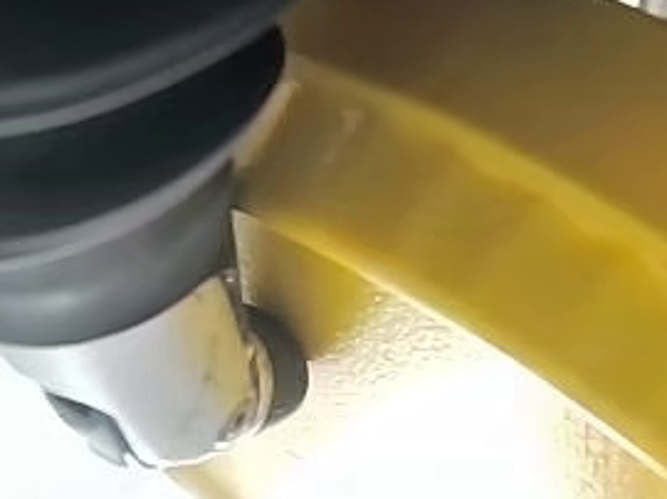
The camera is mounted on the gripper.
From where this photo was taken, how far away is the point at [386, 208] (centimeters)? Answer: 9.4 cm
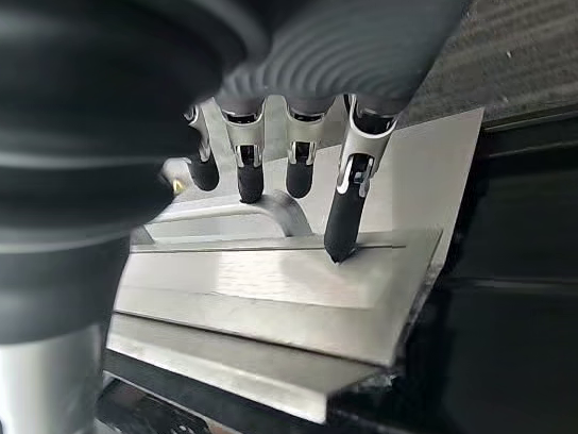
From where this photo was taken, how far away is the point at [456, 263] (centimeters)? Answer: 15.8 cm
